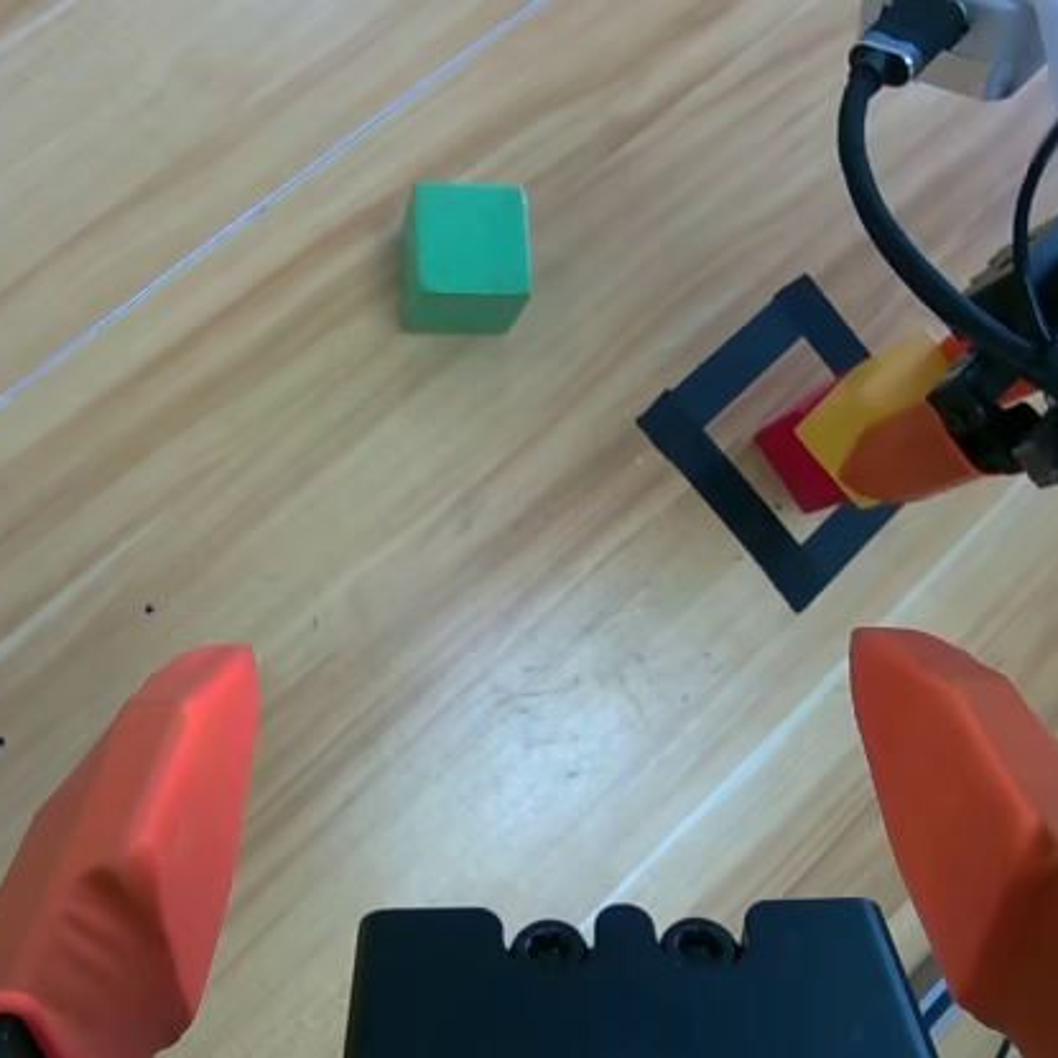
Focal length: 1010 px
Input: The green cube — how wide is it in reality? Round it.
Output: 0.04 m
